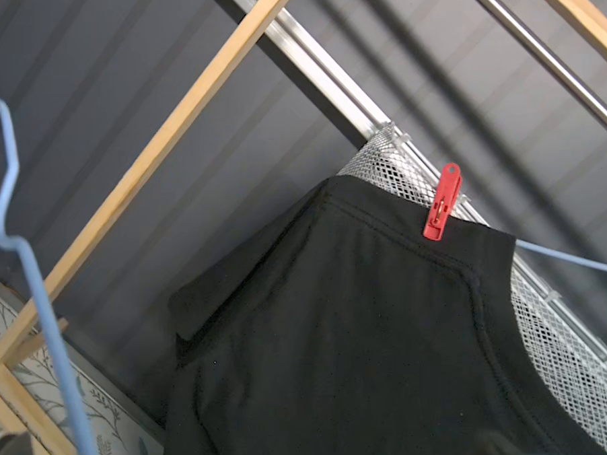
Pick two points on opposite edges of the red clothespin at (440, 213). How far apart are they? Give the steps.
True size ≈ 5.6 cm
Edge pixels: (431, 240), (457, 165)
Size in pixels = √((457 - 431)² + (240 - 165)²) = 79 px
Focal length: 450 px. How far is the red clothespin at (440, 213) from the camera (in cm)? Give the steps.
Distance = focal length × true size / size in pixels = 450 × 5.6 / 79 = 31.9 cm
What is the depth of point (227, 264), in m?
0.42
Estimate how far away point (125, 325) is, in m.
0.60
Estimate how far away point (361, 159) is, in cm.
45.1
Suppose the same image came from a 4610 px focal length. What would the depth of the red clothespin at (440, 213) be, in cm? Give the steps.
Distance = focal length × true size / size in pixels = 4610 × 5.6 / 79 = 326.8 cm
